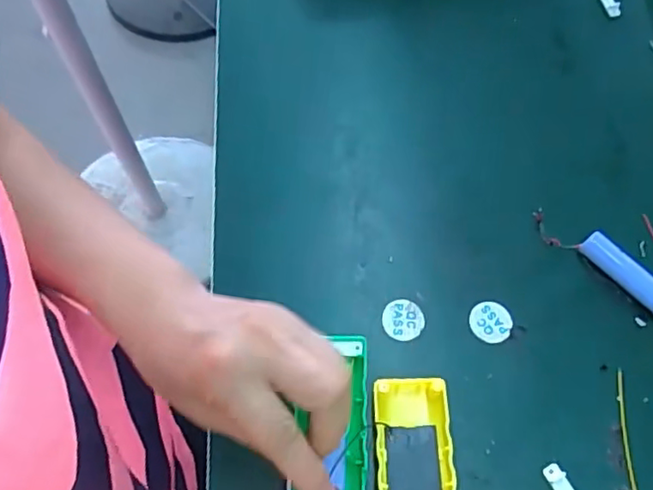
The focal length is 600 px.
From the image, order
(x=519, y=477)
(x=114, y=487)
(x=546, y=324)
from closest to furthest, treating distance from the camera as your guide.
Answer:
(x=114, y=487) < (x=519, y=477) < (x=546, y=324)

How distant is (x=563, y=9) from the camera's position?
54.0 centimetres

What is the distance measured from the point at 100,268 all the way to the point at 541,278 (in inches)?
10.85

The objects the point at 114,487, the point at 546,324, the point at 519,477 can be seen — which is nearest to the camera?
the point at 114,487

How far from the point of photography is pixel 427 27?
1.969 ft

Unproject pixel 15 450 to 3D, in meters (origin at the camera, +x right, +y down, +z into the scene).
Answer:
(-0.104, 0.070, 0.213)

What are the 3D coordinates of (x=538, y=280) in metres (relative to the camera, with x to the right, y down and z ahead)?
(0.147, 0.024, 0.399)

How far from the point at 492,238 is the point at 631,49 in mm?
232

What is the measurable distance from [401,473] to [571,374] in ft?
0.41

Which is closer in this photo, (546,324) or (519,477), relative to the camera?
(519,477)

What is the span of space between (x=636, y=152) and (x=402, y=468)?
29.6 cm

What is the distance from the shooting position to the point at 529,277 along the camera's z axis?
40.1 centimetres

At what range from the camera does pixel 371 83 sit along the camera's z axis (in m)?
0.67

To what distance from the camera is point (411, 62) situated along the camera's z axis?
620mm

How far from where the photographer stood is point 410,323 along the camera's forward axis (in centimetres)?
38.6

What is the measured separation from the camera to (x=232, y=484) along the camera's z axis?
346 millimetres

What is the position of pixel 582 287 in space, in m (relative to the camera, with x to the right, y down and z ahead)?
(0.176, 0.029, 0.395)

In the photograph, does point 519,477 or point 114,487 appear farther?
point 519,477

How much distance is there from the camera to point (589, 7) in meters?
0.53

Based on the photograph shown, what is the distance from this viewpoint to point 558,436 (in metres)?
0.35

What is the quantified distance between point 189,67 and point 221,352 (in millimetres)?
1430

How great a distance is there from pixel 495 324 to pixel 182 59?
1365mm

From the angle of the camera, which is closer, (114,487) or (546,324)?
(114,487)
